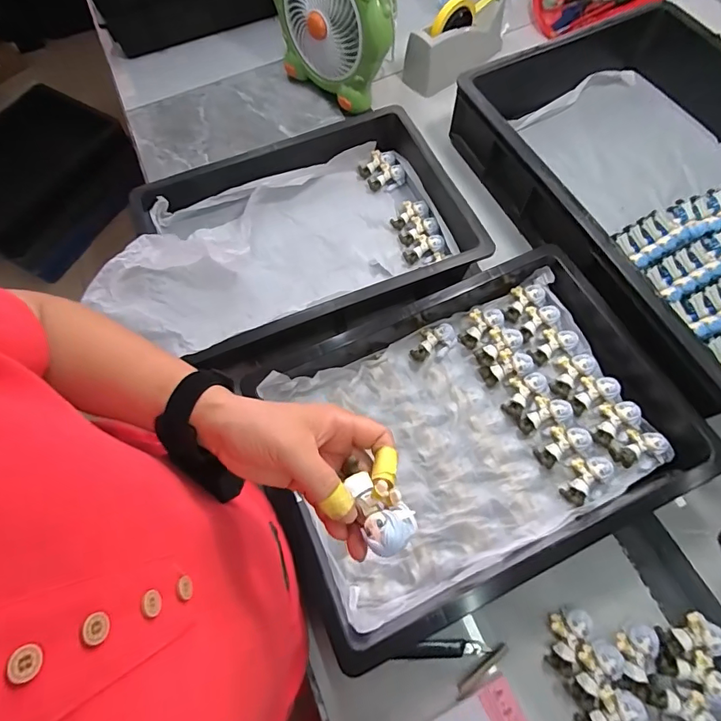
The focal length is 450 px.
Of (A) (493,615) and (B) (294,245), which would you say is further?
(B) (294,245)

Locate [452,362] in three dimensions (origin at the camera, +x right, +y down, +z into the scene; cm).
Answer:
(11.7, -0.1, 58.8)

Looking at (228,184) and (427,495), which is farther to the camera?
(228,184)

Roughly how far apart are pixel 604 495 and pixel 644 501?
1.93 inches

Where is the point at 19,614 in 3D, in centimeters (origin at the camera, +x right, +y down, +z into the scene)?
(-13.1, 9.6, 17.9)

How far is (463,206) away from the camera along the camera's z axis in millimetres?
617

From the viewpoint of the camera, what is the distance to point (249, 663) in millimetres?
289

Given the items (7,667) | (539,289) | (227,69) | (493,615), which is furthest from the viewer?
(227,69)

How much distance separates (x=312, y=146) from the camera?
69.6 centimetres

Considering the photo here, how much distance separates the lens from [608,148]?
748 millimetres

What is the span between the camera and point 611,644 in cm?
50.5

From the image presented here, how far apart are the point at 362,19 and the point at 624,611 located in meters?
0.872

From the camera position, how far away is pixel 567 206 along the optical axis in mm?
565

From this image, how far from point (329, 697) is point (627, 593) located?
33.8 centimetres

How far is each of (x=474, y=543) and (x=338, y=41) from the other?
824 millimetres

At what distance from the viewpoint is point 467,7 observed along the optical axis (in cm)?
75.2

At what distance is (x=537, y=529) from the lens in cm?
52.4

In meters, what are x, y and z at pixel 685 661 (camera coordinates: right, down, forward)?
(0.324, 0.296, 0.502)

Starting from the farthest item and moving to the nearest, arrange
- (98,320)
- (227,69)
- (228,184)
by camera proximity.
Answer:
(227,69) > (228,184) > (98,320)

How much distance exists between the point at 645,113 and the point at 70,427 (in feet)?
3.175

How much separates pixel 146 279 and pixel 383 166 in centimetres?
41.9

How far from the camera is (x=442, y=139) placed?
78.3 centimetres

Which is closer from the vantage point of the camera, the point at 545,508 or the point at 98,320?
the point at 98,320
